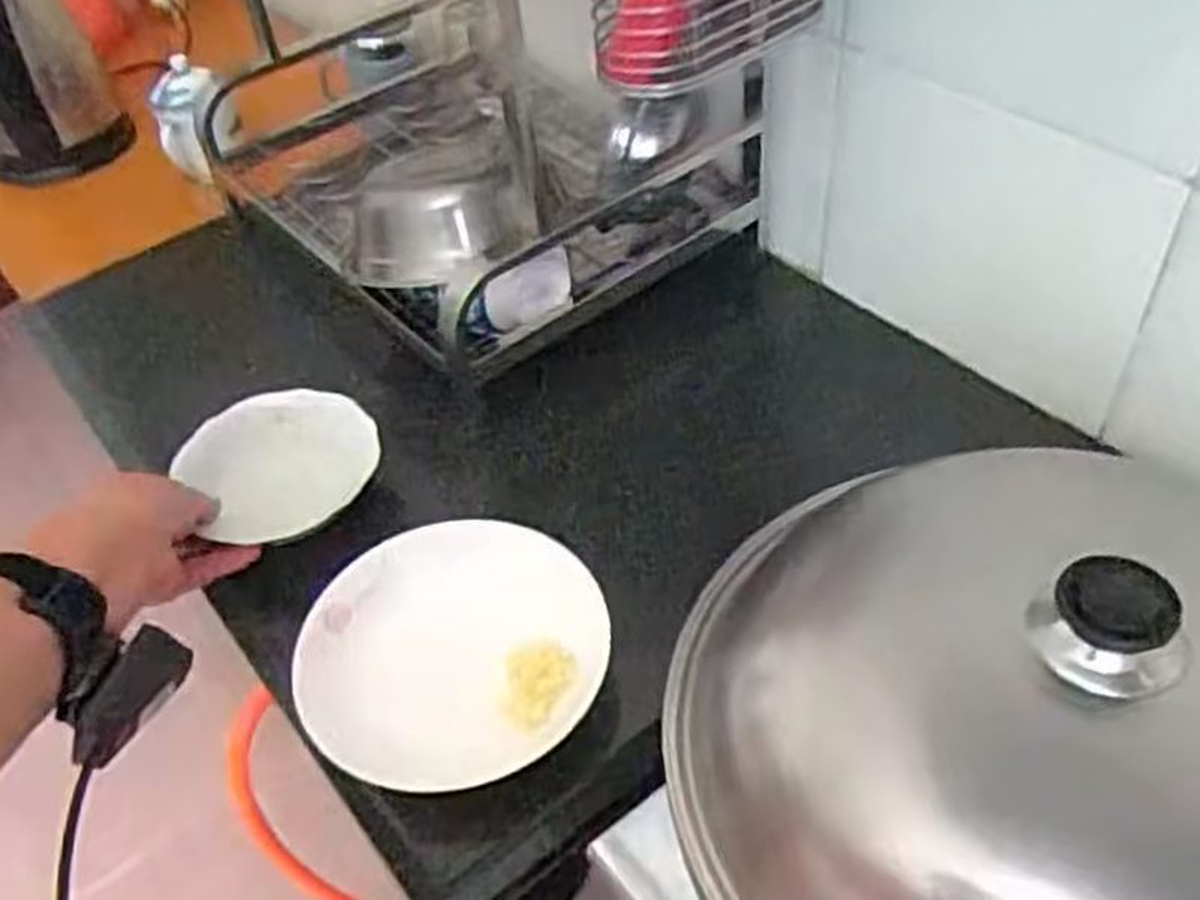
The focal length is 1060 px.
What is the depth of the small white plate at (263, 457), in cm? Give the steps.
Opposite edges: (168, 467), (378, 466)
Actual size ≈ 13.9 cm
Size in pixels = √((378 - 168)² + (467 - 466)²) = 210 px
Distance from the camera = focal length · actual size / size in pixels = 1060 · 13.9 / 210 = 70.2 cm
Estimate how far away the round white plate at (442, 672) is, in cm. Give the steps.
Opposite edges: (292, 655), (610, 655)
Actual size ≈ 18.3 cm
Size in pixels = 610 - 292 = 318 px
Distance from the camera = focal length · actual size / size in pixels = 1060 · 18.3 / 318 = 61.0 cm
